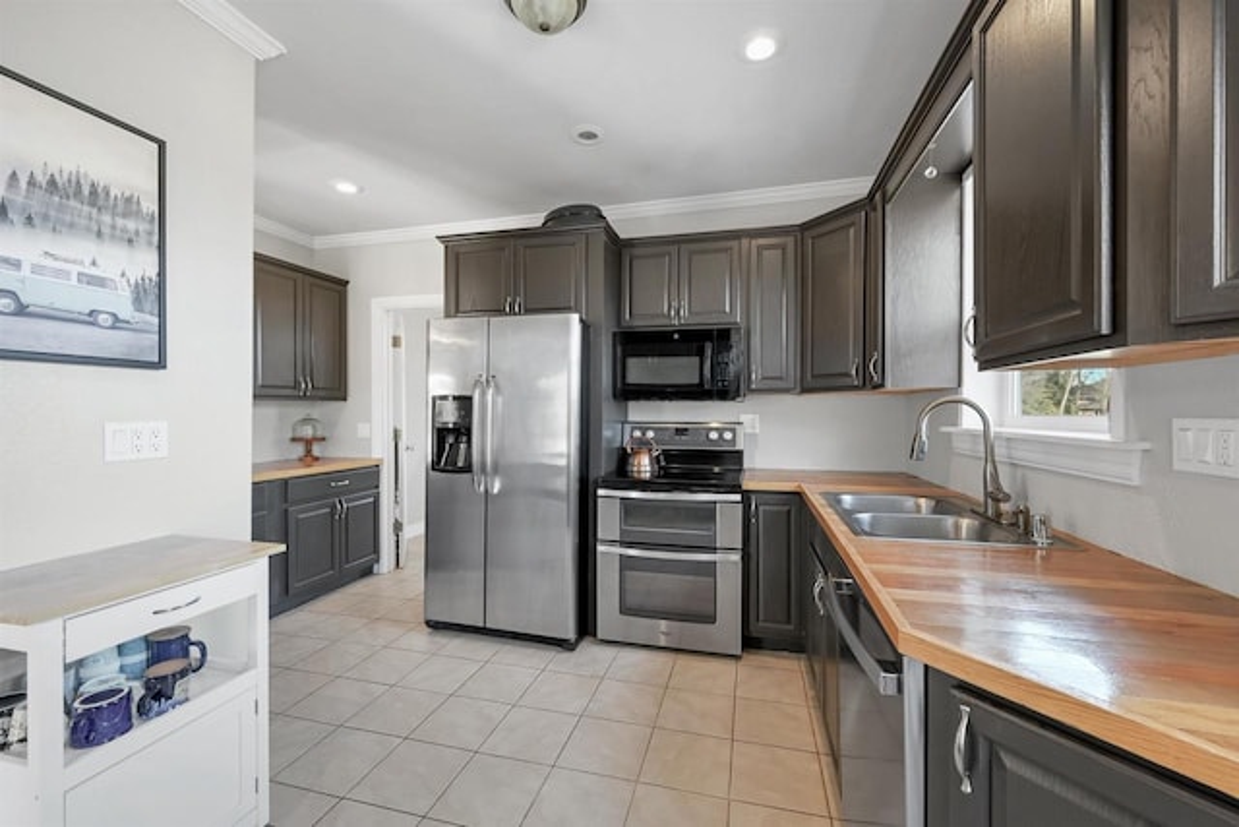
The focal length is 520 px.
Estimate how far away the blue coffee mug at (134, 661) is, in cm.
134.2
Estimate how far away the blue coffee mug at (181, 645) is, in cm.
140.8
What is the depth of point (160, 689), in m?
1.317
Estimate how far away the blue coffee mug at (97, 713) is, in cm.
116.9
